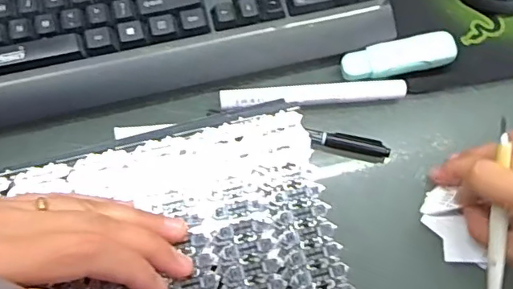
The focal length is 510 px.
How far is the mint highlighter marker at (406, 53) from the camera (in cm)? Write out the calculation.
Edge pixels: (340, 69), (456, 45)
True size across the line of sight ≈ 9.4 cm
Apparent size = √((456 - 340)² + (69 - 45)²) = 118 px
Distance from the camera = focal length × true size / apparent size = 510 × 9.4 / 118 = 40.6 cm
